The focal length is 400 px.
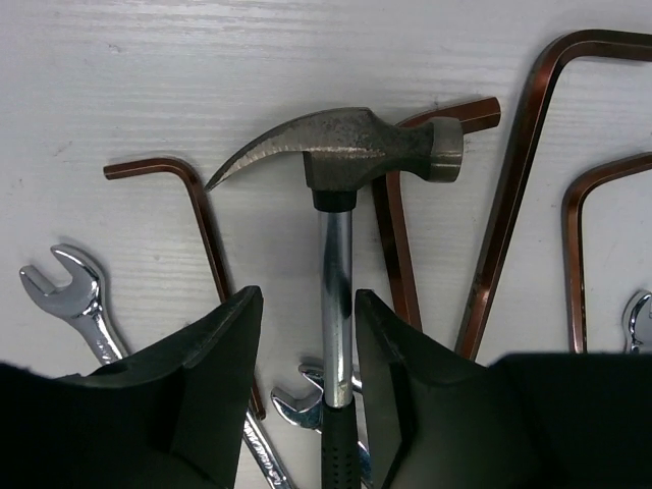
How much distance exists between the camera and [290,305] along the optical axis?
165mm

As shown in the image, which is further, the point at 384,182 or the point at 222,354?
the point at 384,182

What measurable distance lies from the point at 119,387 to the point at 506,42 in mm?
145

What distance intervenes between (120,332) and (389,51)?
0.151 m

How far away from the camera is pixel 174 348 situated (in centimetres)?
8.6

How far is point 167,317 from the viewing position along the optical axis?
0.165 metres

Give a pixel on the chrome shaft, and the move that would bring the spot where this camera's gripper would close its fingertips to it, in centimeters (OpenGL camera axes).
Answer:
[336,260], offset (1.0, 1.4, 1.2)

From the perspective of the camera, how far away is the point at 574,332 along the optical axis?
0.177 m

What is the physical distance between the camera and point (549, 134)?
0.142m

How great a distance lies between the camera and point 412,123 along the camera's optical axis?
5.28 inches

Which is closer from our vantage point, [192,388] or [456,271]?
[192,388]

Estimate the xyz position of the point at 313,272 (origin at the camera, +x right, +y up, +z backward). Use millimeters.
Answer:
(-4, -9, -160)

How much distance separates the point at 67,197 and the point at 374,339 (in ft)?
0.398

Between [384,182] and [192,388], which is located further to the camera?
[384,182]

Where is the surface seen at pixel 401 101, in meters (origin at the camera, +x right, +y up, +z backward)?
(0.027, 0.051, -0.135)

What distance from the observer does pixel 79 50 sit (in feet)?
0.407

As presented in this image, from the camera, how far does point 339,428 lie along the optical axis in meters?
0.173
